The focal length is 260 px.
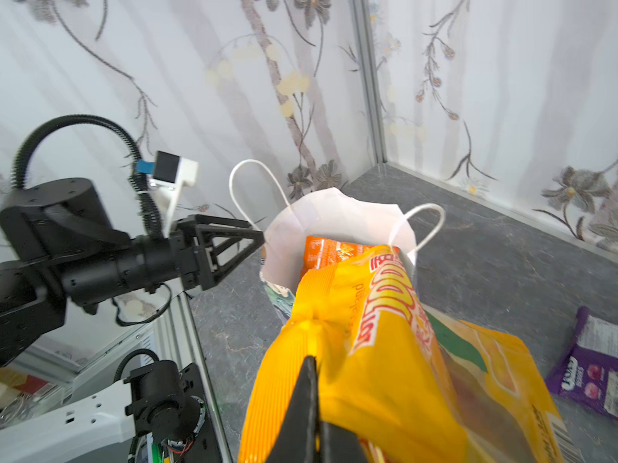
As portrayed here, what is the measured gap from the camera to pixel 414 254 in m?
0.282

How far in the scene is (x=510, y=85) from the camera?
0.477 m

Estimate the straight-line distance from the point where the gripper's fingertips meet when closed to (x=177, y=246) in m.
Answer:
0.252

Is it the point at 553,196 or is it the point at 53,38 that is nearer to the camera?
the point at 53,38

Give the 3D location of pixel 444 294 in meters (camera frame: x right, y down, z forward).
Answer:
(0.265, 0.114, 0.507)

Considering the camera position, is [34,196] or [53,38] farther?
[53,38]

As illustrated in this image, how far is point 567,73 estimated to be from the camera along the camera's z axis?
404 millimetres

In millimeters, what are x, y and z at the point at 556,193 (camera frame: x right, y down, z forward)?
(498, -72, 509)

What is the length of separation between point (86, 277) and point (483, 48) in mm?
707

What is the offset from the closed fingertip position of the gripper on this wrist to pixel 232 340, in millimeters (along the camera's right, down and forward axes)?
(-169, 178, 496)

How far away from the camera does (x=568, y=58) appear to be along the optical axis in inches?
15.44

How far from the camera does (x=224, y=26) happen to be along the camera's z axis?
1.719ft

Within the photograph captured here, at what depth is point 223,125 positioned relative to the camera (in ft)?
1.993

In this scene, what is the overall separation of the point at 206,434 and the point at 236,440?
2.30 inches

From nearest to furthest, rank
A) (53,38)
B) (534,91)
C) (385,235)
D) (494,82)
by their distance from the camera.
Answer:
(385,235) < (53,38) < (534,91) < (494,82)

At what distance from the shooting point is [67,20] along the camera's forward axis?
0.418m

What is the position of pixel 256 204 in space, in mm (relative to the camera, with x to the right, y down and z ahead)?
(-145, -73, 746)

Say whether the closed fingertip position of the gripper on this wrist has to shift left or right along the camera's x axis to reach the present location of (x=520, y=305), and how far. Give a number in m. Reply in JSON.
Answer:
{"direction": "right", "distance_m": 0.369}

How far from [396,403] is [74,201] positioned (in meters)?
0.311

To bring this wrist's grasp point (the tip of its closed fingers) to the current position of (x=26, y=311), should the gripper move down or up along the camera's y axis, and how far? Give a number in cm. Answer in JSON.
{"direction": "down", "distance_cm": 2.1}

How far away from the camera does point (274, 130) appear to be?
0.677m

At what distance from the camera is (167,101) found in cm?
53.3

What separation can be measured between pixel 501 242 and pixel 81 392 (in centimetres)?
98.4

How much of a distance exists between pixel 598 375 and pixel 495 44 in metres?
0.521

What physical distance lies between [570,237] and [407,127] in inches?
17.33

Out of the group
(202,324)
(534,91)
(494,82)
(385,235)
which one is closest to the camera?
(385,235)

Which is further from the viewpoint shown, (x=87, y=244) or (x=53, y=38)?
(x=53, y=38)
